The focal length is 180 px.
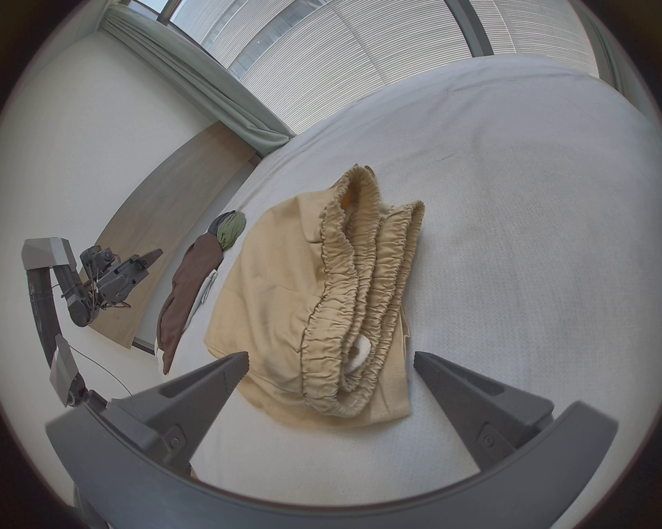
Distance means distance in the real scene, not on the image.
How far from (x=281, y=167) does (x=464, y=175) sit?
62.2 cm

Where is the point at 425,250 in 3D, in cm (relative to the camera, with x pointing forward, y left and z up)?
(12.2, -7.1, 1.1)

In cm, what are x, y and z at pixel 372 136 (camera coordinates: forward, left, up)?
(29.7, -8.3, 25.1)

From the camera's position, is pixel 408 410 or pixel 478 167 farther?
pixel 478 167

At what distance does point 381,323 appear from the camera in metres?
0.10

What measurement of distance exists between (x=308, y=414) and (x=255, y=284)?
110mm

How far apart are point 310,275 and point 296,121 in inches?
53.94

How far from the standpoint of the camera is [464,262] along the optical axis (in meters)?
0.10

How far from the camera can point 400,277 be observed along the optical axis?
0.11m

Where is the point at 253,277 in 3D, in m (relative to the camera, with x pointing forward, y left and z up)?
(0.155, 0.069, -0.011)

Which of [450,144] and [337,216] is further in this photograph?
[450,144]

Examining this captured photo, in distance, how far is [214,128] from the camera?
93.2 cm

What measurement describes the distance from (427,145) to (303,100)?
46.87 inches

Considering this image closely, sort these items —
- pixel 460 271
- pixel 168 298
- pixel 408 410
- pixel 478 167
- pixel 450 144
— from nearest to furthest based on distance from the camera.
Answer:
pixel 408 410 < pixel 460 271 < pixel 478 167 < pixel 450 144 < pixel 168 298

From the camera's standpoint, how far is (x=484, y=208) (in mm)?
105

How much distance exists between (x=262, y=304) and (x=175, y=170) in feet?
3.95

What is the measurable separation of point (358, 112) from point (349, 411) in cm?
76.8

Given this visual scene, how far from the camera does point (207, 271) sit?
41.1 centimetres

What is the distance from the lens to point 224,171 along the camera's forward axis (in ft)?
3.29

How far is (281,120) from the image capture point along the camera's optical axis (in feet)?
3.26

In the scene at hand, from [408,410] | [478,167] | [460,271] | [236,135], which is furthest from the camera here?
[236,135]

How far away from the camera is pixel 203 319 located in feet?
1.04

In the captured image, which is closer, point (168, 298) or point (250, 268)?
point (250, 268)
